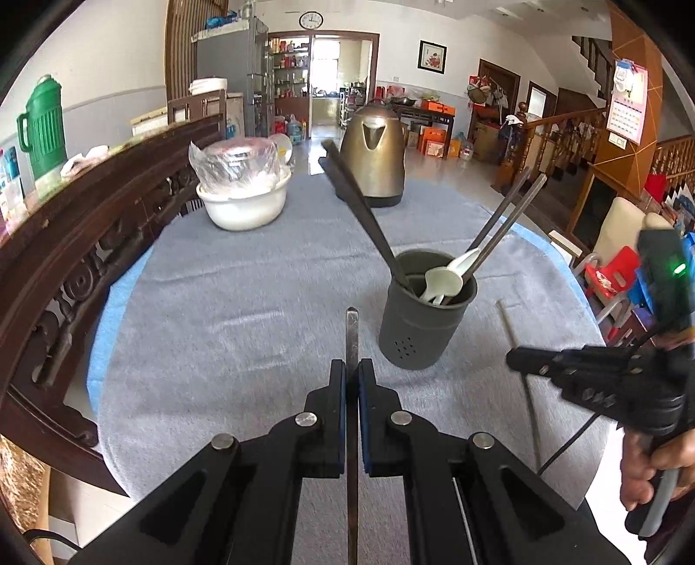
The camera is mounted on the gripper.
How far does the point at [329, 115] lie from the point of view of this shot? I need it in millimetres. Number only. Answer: 4094
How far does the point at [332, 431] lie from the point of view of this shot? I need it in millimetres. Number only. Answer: 77
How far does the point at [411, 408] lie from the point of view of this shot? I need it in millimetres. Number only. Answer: 245
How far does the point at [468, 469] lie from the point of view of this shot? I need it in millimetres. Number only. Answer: 60
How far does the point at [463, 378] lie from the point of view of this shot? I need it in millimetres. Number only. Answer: 270
